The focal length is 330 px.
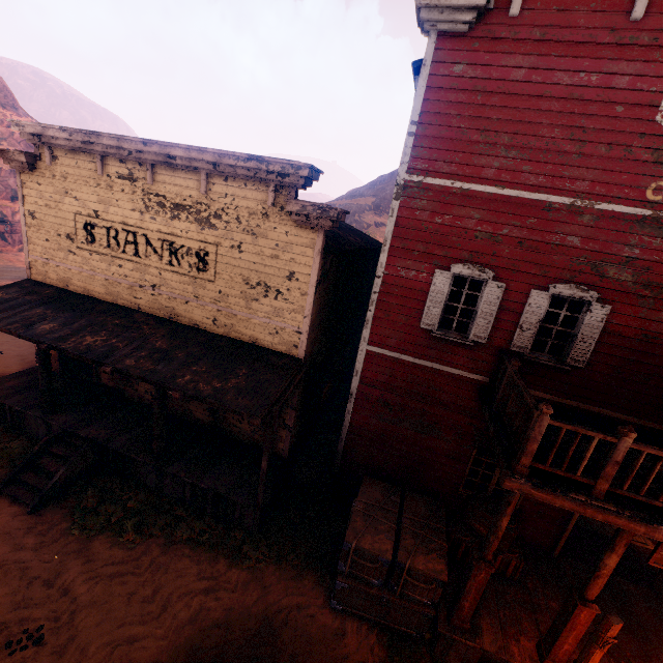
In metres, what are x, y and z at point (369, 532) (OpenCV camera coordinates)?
(0.80, 4.29, 7.05)

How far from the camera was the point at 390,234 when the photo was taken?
7.55 metres

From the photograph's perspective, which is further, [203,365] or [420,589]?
[203,365]

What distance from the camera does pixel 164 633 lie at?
6277 mm

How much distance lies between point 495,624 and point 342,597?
10.0 feet

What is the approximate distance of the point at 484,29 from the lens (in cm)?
618

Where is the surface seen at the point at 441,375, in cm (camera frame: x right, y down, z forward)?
(268, 107, 805)

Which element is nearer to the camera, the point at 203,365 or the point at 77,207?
the point at 203,365

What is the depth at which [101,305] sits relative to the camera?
10172 millimetres

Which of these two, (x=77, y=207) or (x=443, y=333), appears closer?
(x=443, y=333)

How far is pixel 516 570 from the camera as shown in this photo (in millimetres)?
7395

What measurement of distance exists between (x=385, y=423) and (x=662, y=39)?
8990mm

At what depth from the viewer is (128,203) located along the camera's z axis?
929 cm

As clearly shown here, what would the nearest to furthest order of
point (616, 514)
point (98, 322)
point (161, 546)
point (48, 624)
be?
1. point (616, 514)
2. point (48, 624)
3. point (161, 546)
4. point (98, 322)

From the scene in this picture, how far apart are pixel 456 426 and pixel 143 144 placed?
34.6 feet

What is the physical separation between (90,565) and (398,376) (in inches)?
315

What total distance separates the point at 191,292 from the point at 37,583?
23.1 feet

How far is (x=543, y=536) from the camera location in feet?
27.3

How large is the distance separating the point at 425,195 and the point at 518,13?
3.31m

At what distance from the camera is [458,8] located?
6.05 meters

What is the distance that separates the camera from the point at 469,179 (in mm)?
6855

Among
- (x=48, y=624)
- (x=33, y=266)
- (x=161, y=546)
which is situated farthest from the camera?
(x=33, y=266)

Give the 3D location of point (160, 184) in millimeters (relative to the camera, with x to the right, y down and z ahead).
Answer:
(-4574, -3911, 8844)
